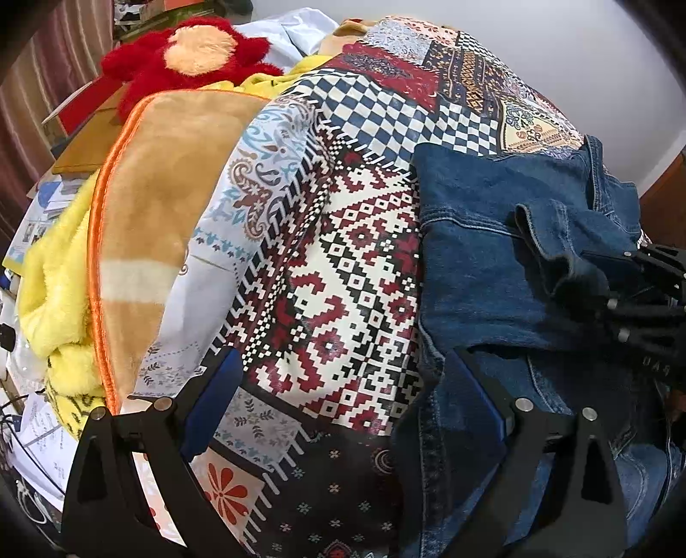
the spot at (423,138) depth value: 24.5 cm
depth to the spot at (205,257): 12.6 cm
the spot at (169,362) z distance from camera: 12.6 cm
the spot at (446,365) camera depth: 10.4 cm
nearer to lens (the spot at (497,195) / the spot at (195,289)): the spot at (195,289)
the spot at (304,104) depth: 17.3 cm
